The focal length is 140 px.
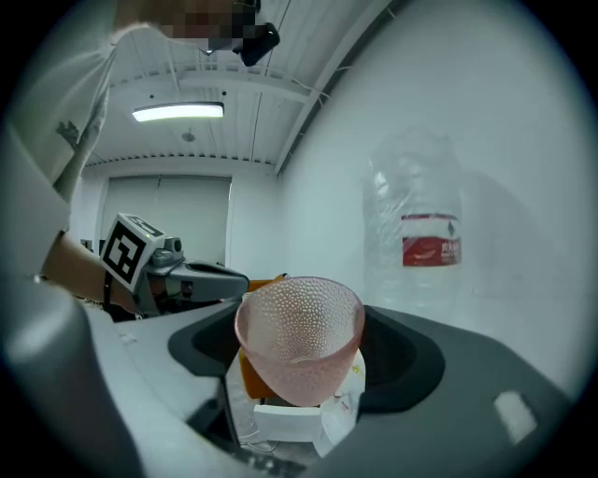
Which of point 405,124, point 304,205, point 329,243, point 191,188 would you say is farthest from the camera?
point 191,188

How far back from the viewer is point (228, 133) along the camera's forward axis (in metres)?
1.786

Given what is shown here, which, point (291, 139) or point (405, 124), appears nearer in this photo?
point (405, 124)

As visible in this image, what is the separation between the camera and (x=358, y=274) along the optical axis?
821mm

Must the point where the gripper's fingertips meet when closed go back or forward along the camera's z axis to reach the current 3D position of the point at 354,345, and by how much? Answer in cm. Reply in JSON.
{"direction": "back", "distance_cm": 4.6}

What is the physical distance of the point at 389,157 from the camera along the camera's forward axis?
0.268 metres

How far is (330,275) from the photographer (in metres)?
1.108

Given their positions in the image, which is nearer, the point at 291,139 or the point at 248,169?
the point at 291,139

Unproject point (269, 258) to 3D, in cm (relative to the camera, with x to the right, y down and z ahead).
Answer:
(-60.4, 42.8, 263.5)

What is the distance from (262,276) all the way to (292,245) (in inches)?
42.24

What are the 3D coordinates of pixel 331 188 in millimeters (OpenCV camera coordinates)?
(252, -402, 1143)

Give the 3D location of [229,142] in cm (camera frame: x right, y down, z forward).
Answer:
(-123.2, -160.4, 201.0)

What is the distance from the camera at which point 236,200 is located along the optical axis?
100.90 inches

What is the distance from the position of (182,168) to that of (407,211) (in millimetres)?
3528

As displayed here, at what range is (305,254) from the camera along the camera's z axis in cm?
158.3

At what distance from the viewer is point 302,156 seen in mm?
1803

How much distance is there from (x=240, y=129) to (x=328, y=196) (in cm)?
181.2

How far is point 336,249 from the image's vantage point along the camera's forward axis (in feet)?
3.424

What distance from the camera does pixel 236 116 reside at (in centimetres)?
148.1

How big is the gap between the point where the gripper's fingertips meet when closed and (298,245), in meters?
1.676

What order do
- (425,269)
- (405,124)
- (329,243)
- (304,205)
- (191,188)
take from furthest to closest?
(191,188) → (304,205) → (329,243) → (405,124) → (425,269)

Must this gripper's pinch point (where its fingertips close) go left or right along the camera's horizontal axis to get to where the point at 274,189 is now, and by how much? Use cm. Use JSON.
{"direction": "left", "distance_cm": 55.4}

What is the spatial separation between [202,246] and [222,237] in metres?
0.459

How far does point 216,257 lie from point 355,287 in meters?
2.674

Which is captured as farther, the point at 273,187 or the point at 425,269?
the point at 273,187

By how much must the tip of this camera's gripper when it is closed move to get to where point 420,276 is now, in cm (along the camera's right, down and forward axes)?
(22.9, 2.4, 10.7)

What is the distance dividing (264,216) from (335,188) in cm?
190.0
